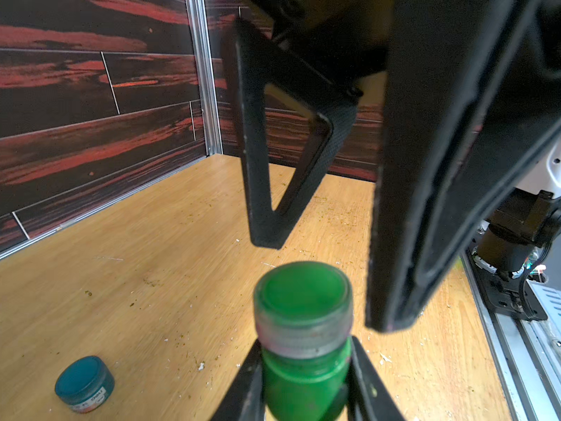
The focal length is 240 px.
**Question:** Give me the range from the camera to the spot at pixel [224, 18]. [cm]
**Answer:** 64.9 centimetres

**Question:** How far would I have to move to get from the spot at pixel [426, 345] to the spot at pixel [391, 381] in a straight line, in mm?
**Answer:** 69 millimetres

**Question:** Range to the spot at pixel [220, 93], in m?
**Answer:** 0.744 metres

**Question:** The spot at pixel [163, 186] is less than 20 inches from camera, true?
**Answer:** No

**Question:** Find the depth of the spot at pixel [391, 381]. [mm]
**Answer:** 240 millimetres

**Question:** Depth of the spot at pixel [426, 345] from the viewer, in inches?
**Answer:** 10.6 inches

